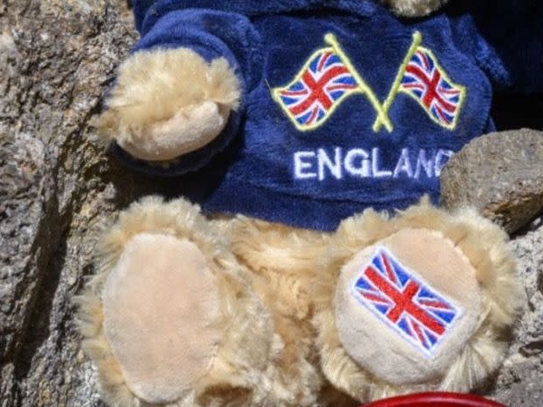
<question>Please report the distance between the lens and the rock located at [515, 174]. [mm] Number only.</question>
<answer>630</answer>
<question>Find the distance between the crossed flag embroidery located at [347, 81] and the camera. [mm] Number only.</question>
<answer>651</answer>
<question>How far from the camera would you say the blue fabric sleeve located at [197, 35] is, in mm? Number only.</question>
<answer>618</answer>
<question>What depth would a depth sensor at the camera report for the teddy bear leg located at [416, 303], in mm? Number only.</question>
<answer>592</answer>
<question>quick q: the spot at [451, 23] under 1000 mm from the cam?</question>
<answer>yep</answer>
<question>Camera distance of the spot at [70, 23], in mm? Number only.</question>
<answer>667</answer>
